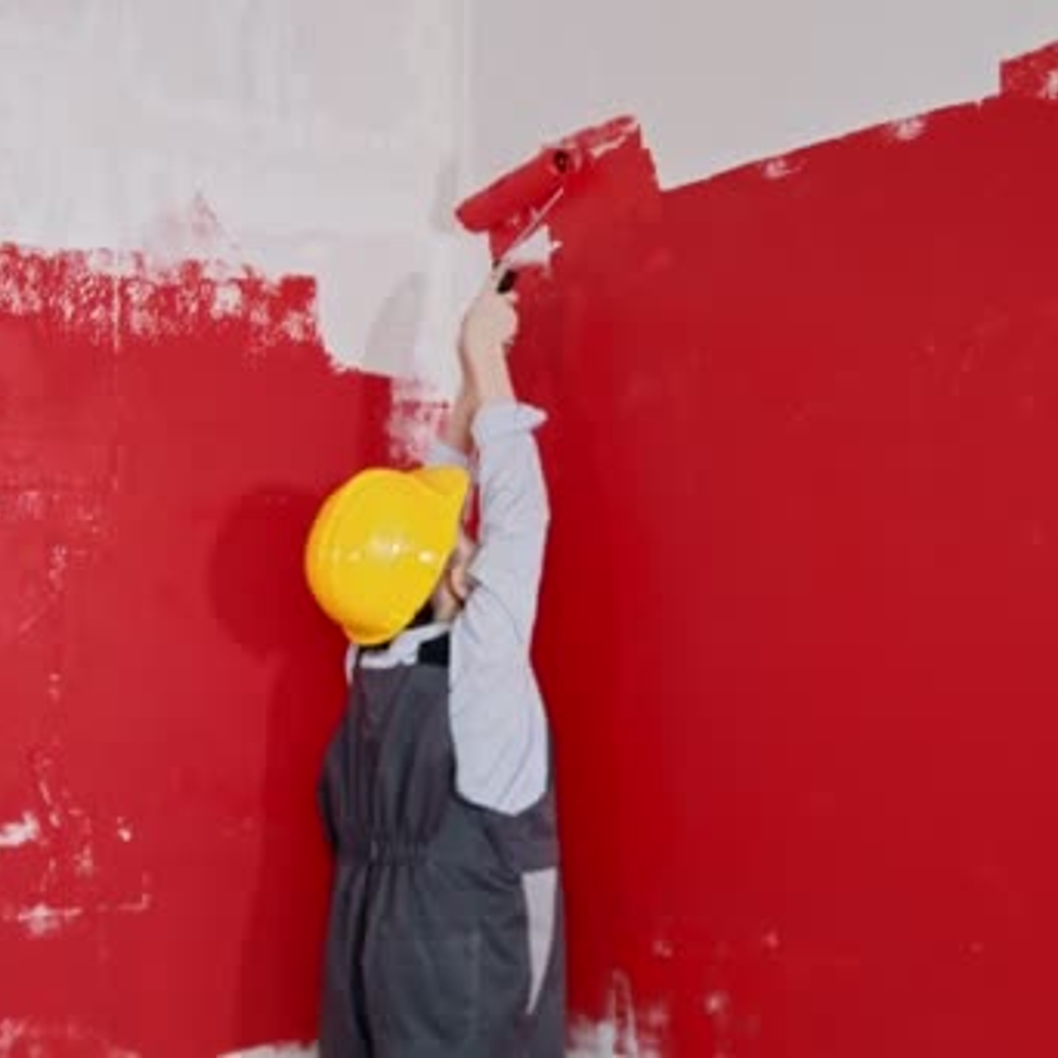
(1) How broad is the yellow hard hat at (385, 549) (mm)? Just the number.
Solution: 213
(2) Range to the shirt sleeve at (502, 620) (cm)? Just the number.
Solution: 237.2
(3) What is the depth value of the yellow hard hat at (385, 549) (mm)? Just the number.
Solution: 2386
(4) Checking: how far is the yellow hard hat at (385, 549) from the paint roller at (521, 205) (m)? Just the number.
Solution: 0.511
